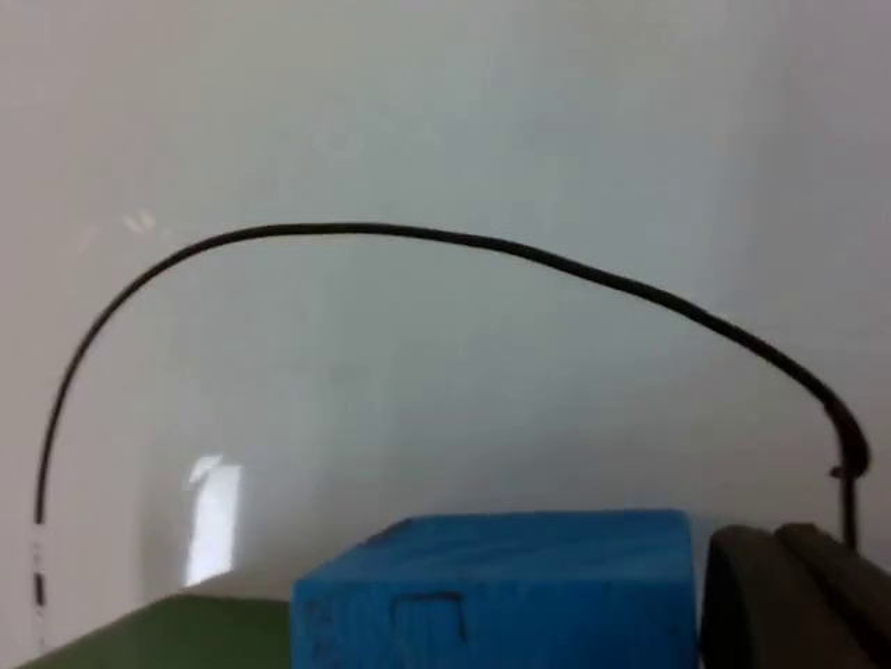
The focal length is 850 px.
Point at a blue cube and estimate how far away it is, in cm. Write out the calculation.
Location: (501, 593)
Edges: (294, 589), (694, 589)
Size in the image = 694 - 294 = 400 px
Real size ≈ 4.8 cm
Distance from the camera = focal length × real size / size in the image = 850 × 4.8 / 400 = 10.2 cm
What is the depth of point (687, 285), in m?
0.146
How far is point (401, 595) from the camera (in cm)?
10.2
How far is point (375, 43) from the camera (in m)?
0.163
